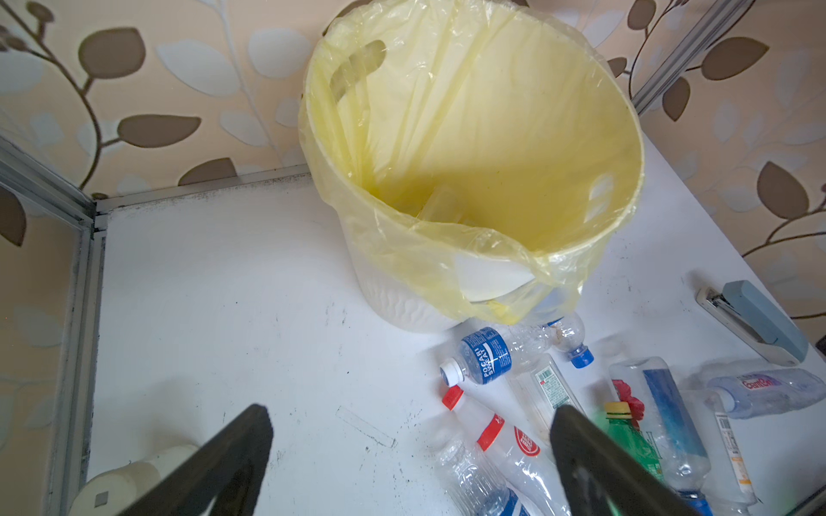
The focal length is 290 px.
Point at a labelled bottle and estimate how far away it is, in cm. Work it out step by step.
Position in the image: (526, 466)
Opposite edges: (494, 466), (526, 434)
Size in pixels = √((526 − 494)² + (466 − 434)²) = 45 px
Real size ≈ 5.2 cm
Depth = focal length × real size / size in pixels = 290 × 5.2 / 45 = 33.5 cm
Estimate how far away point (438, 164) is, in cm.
43.0
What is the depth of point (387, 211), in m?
0.167
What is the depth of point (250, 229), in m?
0.474
